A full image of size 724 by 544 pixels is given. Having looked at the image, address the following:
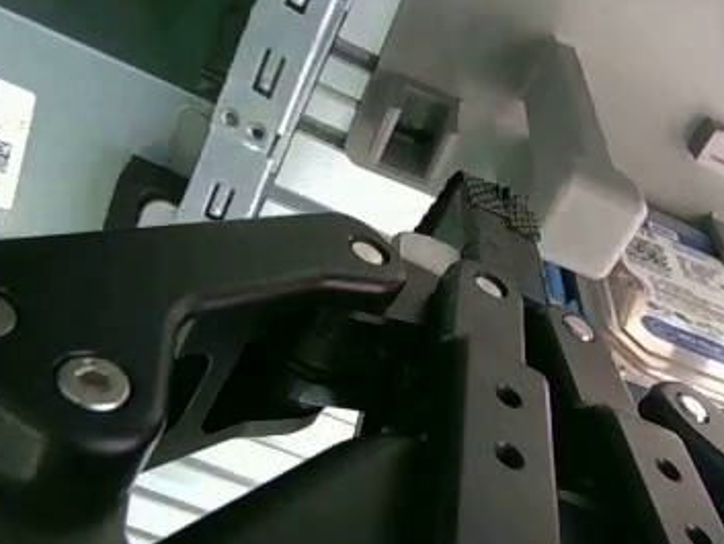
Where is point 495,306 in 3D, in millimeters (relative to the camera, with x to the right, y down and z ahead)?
(19, 5, 114)

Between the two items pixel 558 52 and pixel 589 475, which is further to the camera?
pixel 558 52

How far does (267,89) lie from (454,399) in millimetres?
123

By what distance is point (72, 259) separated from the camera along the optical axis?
8.7 cm

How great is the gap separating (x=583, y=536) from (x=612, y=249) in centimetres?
16.0

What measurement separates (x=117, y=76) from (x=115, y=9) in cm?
3.1

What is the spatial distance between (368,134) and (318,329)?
0.28 m

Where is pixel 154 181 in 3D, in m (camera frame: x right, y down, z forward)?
(-0.054, -0.024, 0.217)

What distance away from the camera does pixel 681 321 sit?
0.29 m

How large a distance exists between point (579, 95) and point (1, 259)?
0.800 ft

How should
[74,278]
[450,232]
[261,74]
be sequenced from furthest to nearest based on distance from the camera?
[261,74] → [450,232] → [74,278]

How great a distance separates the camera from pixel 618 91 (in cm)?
34.9

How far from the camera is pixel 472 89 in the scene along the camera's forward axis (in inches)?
14.04

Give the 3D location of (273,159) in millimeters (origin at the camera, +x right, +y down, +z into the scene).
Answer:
(-21, -28, 203)

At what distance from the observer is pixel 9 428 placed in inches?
2.68

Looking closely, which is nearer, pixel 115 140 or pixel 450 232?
pixel 450 232

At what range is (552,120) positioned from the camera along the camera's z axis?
0.952 feet

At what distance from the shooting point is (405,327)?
11.0 centimetres

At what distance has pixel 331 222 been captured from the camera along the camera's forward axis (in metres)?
0.12

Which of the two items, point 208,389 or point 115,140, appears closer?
point 208,389

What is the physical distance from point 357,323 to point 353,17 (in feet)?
0.89

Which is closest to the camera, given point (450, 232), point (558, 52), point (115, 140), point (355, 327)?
point (355, 327)

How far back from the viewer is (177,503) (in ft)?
1.74
